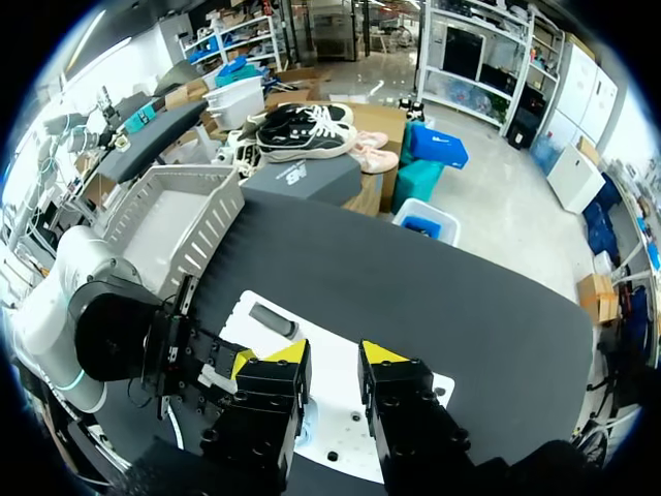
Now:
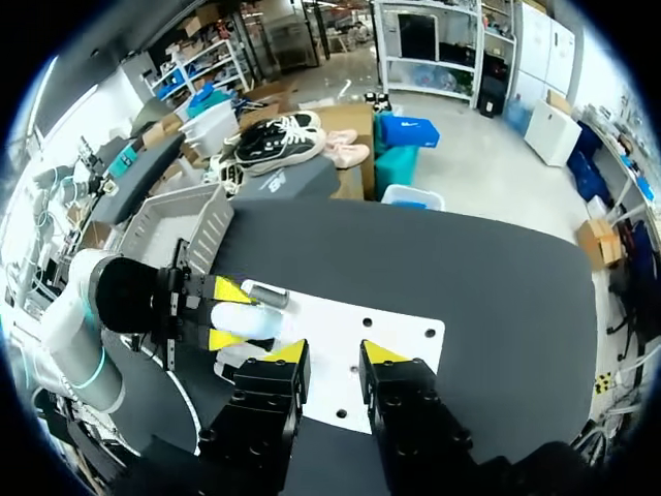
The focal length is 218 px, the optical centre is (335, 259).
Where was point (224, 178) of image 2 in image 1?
[240, 157]
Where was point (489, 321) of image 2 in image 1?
[495, 380]
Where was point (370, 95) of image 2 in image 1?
[405, 101]
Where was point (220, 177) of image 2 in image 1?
[236, 155]
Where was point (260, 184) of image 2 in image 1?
[278, 173]
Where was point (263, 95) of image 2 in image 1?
[295, 79]
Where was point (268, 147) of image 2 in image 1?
[293, 134]
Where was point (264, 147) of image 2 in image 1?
[290, 134]
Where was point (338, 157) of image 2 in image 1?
[365, 160]
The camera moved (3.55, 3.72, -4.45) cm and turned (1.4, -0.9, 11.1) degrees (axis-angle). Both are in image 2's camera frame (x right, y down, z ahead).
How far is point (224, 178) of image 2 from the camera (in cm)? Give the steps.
In image 1: (240, 157)
Lens distortion: too large to triangulate
Estimated depth ≈ 73.8 cm
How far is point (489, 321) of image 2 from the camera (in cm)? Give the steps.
In image 1: (495, 380)
Lens distortion: too large to triangulate
Estimated depth ≈ 23.7 cm
